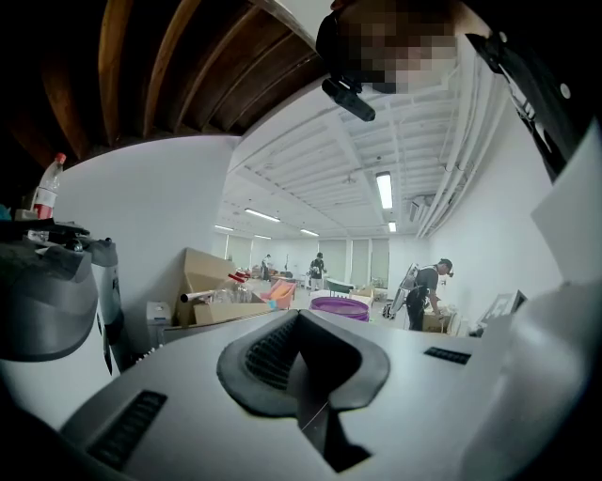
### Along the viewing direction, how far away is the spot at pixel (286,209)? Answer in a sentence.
From the viewpoint of this photo, the spot at pixel (286,209) is 4.09 m away.

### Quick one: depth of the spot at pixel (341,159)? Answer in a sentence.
The distance from the camera to the spot at pixel (341,159) comes out to 1.89 m.

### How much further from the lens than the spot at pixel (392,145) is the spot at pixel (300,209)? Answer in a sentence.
Measured from the camera, the spot at pixel (300,209) sits behind the spot at pixel (392,145) by 2.56 m.

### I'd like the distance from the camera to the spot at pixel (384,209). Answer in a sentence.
Seen from the camera, the spot at pixel (384,209) lies at a depth of 3.35 m.

